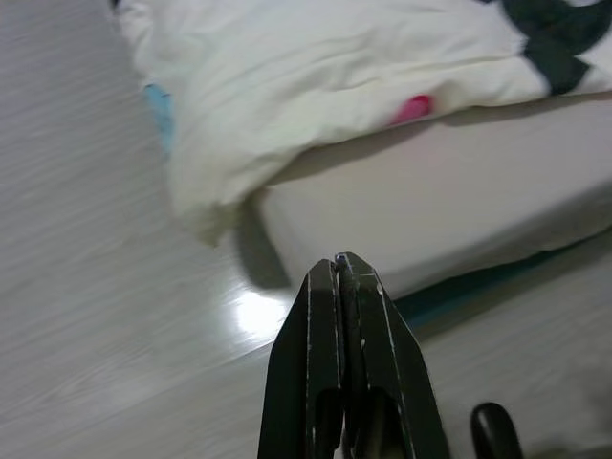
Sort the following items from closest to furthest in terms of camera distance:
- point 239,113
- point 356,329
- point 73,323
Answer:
point 356,329 < point 239,113 < point 73,323

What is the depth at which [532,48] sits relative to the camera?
39.2 cm

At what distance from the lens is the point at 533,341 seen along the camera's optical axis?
32.68 inches

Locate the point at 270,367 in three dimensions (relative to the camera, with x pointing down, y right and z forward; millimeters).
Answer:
(26, -8, 72)

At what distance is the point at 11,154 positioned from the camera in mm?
876

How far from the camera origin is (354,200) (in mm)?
393

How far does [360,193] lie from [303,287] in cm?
31.4

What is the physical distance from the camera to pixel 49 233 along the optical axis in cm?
83.8

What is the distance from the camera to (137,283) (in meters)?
0.81

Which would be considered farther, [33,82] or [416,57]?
[33,82]

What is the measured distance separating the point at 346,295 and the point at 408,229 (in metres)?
0.32

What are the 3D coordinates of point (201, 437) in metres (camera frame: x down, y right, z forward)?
(0.384, -0.206, 0.704)

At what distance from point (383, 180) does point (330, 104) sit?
0.09m

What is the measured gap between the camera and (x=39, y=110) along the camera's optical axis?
90.6 cm

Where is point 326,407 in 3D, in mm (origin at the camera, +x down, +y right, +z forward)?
(31, 2, 66)

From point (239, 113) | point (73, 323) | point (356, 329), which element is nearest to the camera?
point (356, 329)

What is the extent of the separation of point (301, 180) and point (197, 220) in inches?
6.05

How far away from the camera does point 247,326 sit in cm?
76.5

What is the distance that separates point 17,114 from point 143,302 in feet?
1.81

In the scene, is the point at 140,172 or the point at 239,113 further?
the point at 140,172

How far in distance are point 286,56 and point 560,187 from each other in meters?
0.30

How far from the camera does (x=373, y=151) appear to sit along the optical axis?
15.83 inches

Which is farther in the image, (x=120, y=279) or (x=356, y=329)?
(x=120, y=279)
